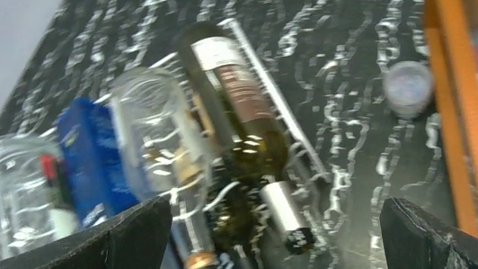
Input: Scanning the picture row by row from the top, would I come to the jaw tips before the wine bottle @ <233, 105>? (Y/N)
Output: N
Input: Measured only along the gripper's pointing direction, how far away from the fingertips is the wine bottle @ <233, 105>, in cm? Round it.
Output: 22 cm
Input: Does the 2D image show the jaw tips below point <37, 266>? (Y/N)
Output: N
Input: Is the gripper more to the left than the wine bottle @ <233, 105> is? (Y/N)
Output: N
